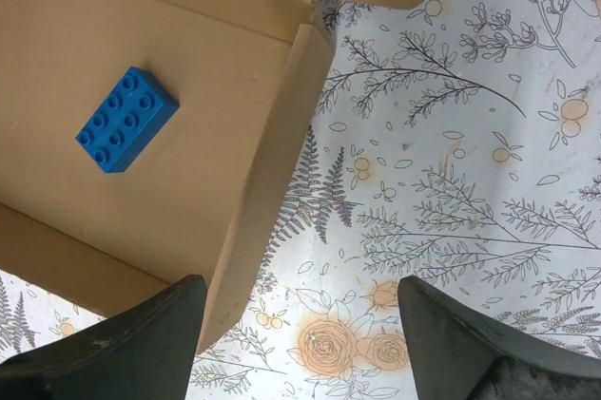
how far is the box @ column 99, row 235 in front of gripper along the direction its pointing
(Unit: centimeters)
11.3 cm
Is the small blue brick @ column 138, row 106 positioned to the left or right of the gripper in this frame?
left
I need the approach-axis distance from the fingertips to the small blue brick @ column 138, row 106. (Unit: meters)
0.145 m
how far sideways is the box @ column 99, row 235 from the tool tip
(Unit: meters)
0.152 m left
